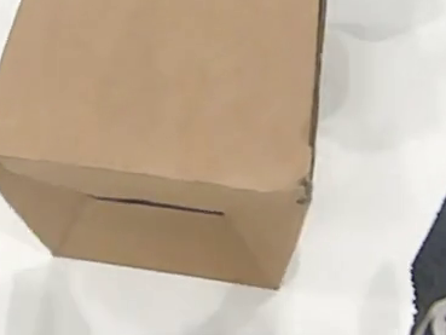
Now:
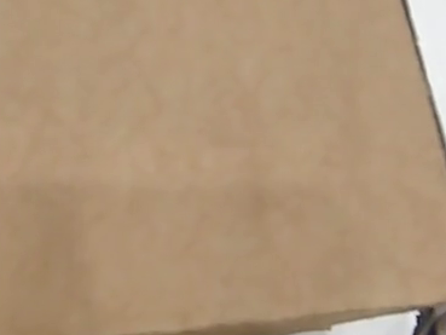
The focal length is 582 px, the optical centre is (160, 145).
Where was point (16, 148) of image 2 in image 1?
[135, 103]
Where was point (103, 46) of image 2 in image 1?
[187, 50]
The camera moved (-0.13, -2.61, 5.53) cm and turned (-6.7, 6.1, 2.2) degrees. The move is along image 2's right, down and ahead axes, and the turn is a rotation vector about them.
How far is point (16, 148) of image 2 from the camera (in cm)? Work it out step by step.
Same point in image 1: (135, 103)
Lens distortion: small
With the camera's turn undone = (135, 103) rotated by (6.7, -6.1, -2.2) degrees = (68, 35)
Disparity in y = 35 - 148 = -113 px
Pixels from centre = 35 - 145 = -110 px
Depth = (focal length * move down - pixels from centre * move ahead) / disparity = (582 * (-2.61) - (-110) * 5.53) / (-113) = (-1519.02 - (-608.3)) / (-113) = -910.72 / (-113) = 8.1 cm
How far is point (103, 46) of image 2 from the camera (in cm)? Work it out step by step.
Same point in image 1: (187, 50)
Lens distortion: small
With the camera's turn undone = (187, 50) rotated by (6.7, -6.1, -2.2) degrees = (120, -22)
Disparity in y = -22 - 46 = -68 px
Pixels from centre = -22 - 145 = -167 px
Depth = (focal length * move down - pixels from centre * move ahead) / disparity = (582 * (-2.61) - (-167) * 5.53) / (-68) = (-1519.02 - (-923.51)) / (-68) = -595.51 / (-68) = 8.8 cm
